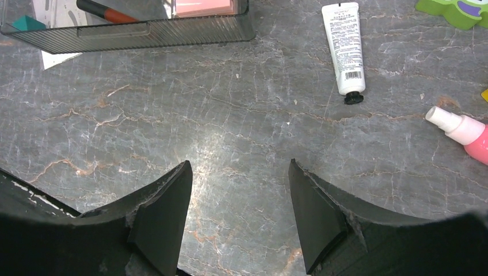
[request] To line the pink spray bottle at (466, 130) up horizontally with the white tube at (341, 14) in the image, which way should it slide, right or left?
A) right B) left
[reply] B
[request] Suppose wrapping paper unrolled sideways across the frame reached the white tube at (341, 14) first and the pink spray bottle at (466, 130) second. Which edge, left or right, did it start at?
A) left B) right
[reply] A
